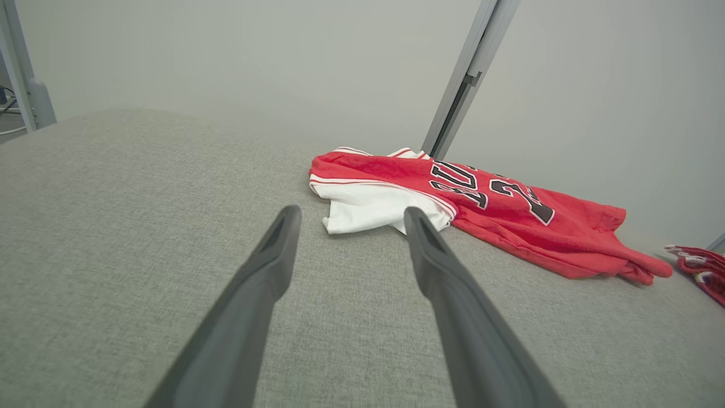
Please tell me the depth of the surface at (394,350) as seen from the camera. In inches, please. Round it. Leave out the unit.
7
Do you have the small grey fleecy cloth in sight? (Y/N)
N
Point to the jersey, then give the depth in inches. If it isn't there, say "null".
(510,227), 12 inches
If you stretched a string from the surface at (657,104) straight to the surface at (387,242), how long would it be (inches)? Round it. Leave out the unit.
33
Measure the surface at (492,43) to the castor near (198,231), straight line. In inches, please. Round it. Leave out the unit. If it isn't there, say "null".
null
